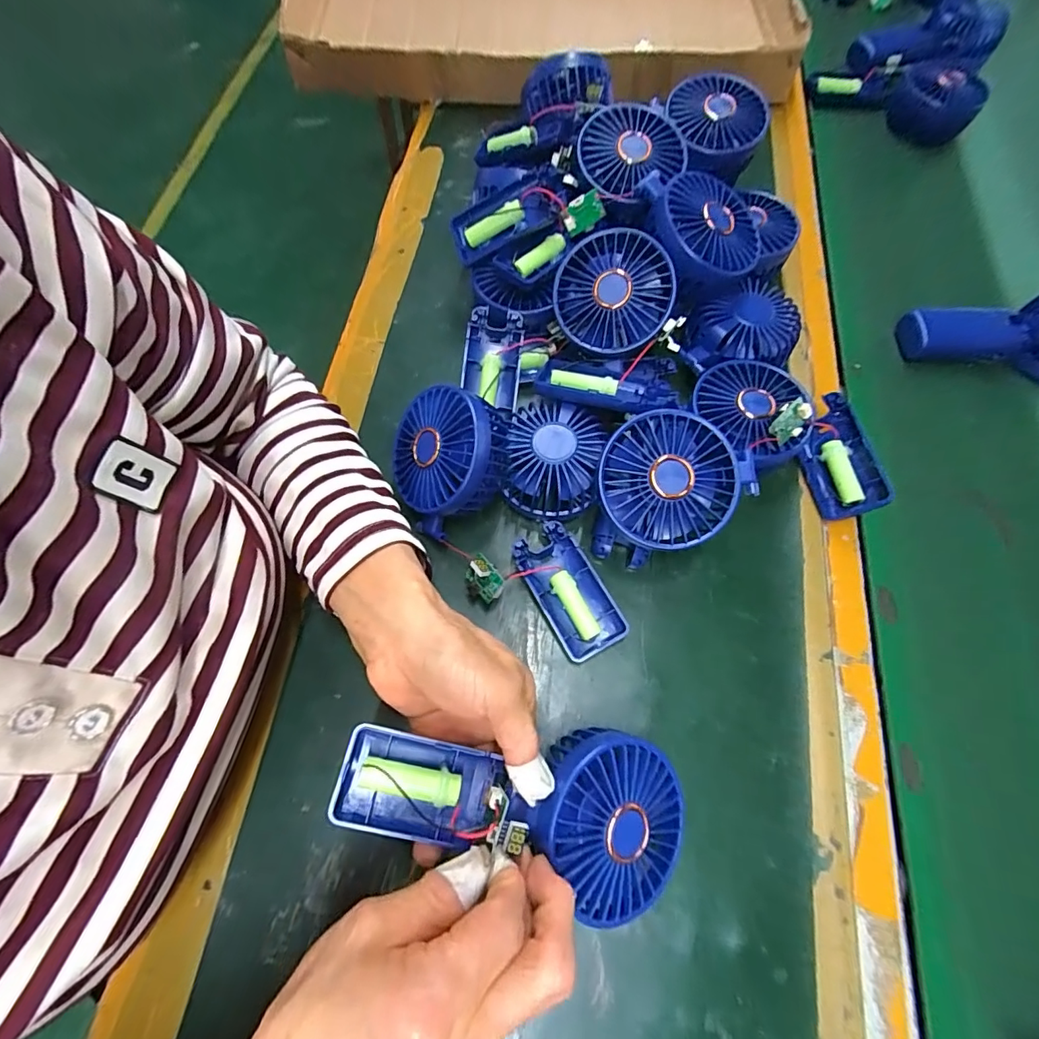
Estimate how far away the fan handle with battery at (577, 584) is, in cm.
34.0
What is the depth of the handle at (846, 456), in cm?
36.3
